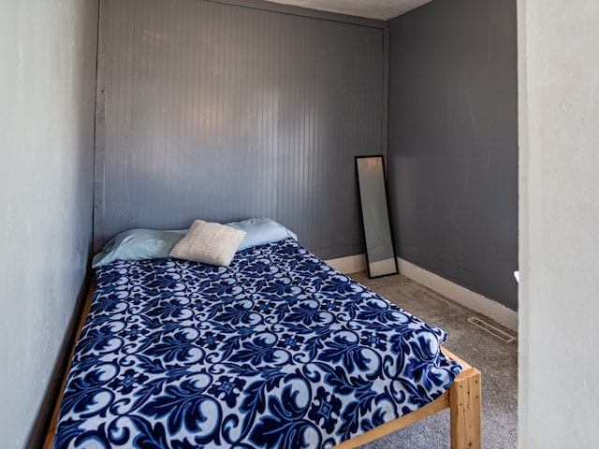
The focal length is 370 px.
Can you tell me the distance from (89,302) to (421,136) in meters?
2.97

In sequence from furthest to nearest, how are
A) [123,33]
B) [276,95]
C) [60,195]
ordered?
[276,95] → [123,33] → [60,195]

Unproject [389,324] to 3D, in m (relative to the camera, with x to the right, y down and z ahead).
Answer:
(0.39, 0.44, 1.60)

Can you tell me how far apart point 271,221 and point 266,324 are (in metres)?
1.59

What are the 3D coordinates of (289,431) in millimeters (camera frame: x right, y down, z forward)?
(-32, 669, 1180)

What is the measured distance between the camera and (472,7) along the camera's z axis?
2803 mm

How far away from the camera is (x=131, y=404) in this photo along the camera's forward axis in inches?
44.5

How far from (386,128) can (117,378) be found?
3.35 meters

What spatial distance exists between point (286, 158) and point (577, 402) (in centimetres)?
321

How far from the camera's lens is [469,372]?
1.50 metres

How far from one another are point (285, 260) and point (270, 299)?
65 cm

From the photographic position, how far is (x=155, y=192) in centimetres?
299

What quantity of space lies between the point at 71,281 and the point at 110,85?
1677 mm

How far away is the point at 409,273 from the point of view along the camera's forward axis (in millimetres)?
3674

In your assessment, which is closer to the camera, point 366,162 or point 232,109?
point 232,109

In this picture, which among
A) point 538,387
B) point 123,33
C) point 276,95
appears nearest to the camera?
point 538,387

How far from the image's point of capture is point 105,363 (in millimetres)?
1331

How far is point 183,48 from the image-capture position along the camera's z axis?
2957 mm

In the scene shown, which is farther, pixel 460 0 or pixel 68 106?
pixel 460 0

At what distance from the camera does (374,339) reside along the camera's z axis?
1.48 metres

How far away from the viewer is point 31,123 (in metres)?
1.04

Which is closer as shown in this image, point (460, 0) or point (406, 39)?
point (460, 0)

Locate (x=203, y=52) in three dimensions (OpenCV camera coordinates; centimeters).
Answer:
(-79, -142, 303)
